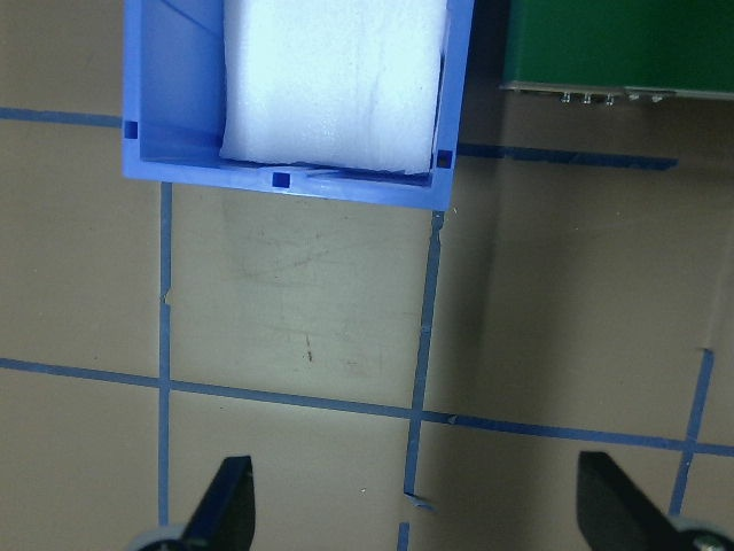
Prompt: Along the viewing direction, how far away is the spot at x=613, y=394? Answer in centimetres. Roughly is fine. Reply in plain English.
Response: The depth of the spot at x=613, y=394 is 46 centimetres.

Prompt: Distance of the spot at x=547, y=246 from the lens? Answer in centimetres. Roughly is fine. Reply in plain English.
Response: The depth of the spot at x=547, y=246 is 44 centimetres.

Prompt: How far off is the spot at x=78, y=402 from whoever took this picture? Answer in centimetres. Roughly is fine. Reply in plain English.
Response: The z-distance from the camera to the spot at x=78, y=402 is 51 centimetres.

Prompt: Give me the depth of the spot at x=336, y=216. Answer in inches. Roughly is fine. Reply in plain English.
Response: From the viewpoint of this photo, the spot at x=336, y=216 is 18 inches away.

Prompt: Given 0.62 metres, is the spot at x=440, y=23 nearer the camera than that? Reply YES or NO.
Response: YES.

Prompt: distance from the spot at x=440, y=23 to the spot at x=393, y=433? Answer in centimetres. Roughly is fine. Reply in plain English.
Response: Measured point to point, the spot at x=440, y=23 and the spot at x=393, y=433 are 35 centimetres apart.

